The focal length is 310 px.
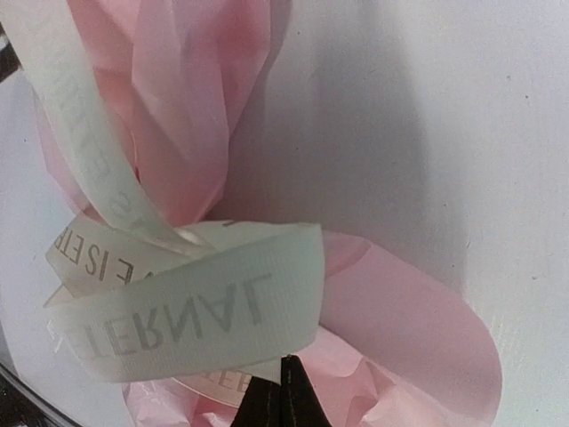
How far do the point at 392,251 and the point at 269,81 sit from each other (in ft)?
0.34

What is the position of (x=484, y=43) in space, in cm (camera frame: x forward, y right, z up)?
(11.2, 10.3, 8.5)

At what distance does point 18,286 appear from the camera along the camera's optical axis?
0.26m

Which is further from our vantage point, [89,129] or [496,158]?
[496,158]

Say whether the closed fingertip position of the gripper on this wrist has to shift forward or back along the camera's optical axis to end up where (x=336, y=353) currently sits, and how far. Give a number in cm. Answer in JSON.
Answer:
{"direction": "forward", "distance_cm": 4.4}

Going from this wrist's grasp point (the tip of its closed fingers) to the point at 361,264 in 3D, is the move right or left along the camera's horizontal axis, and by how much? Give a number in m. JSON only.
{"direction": "right", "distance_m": 0.038}

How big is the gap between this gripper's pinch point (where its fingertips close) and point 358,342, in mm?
59

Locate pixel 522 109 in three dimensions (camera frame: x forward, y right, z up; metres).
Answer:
(0.110, 0.118, 0.050)

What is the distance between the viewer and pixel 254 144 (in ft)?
0.50

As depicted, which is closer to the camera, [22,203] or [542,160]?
[542,160]

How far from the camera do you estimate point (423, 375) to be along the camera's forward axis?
130mm

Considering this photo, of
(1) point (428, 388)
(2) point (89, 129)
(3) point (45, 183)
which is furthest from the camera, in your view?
(3) point (45, 183)

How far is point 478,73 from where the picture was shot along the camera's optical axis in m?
0.12

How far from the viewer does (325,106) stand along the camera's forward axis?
141mm

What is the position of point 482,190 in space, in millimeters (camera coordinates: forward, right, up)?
(121, 95, 11)

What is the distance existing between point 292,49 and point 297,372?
144 mm

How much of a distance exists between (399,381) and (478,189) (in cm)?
10.2

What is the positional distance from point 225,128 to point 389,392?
160 millimetres

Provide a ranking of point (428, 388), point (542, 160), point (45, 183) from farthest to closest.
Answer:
point (45, 183) → point (428, 388) → point (542, 160)

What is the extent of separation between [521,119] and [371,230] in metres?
0.10

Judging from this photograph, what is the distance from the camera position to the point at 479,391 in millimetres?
123

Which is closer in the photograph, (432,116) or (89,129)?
(89,129)

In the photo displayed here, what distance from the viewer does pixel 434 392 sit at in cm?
12.9

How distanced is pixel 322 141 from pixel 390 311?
88 mm

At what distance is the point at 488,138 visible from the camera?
11.7 cm

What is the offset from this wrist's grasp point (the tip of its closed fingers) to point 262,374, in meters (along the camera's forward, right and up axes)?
(-0.018, -0.006, 0.008)

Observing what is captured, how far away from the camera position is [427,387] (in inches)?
5.09
